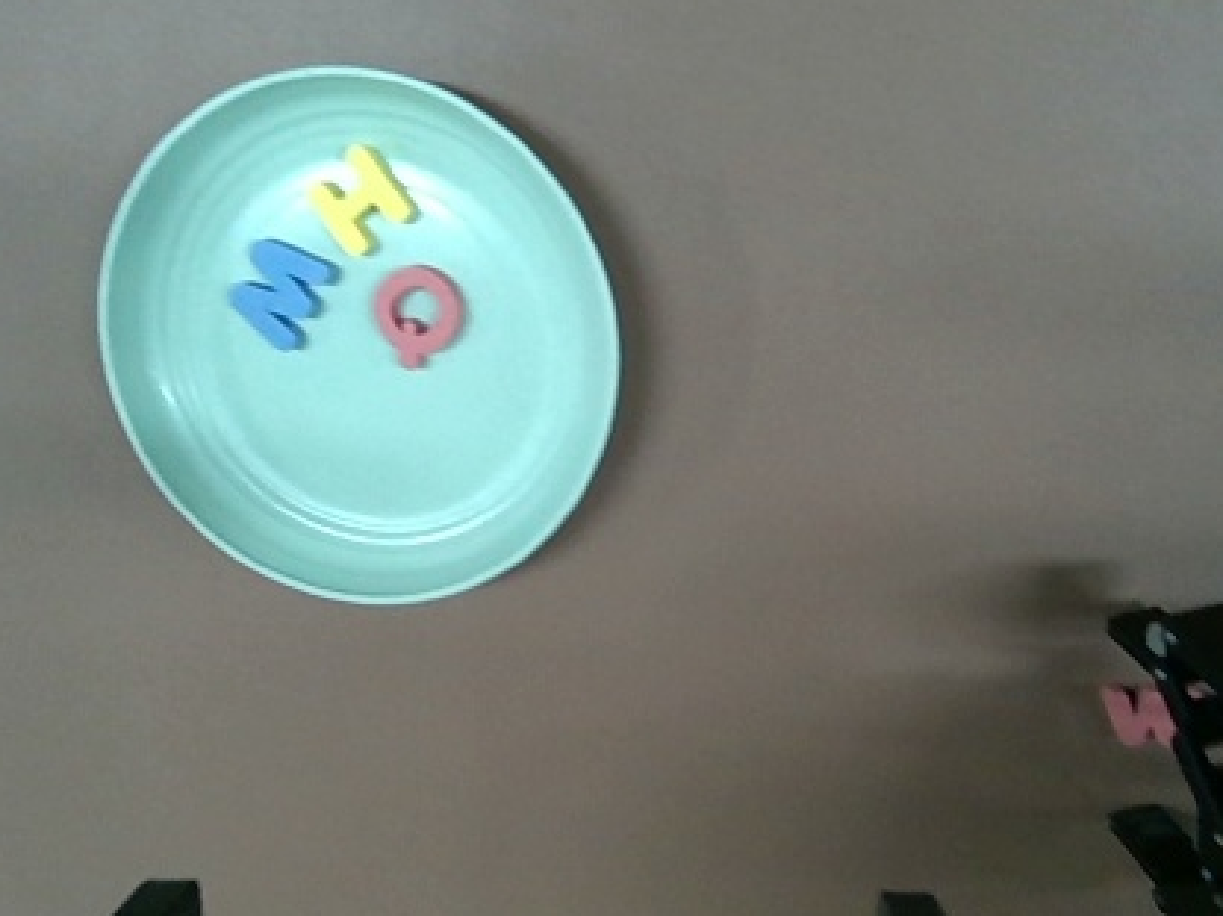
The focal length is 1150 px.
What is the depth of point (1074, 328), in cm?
41.1
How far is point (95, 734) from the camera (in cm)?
52.4
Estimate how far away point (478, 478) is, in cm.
45.1
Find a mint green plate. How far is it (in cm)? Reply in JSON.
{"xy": [363, 475], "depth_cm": 45.9}
